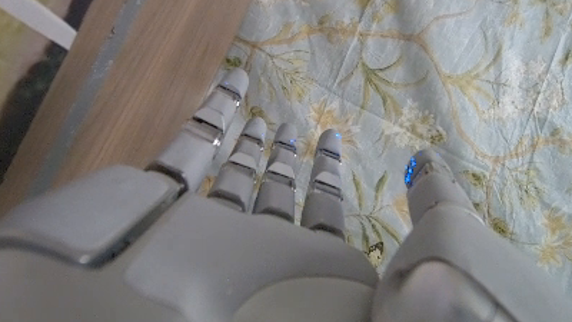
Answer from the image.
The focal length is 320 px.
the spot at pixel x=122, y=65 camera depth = 254 millimeters
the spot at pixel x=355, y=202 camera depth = 525 millimeters
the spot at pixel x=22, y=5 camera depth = 137 millimeters
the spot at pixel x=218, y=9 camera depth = 382 millimeters
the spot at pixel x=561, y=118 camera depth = 518 millimeters
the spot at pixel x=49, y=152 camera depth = 225 millimeters
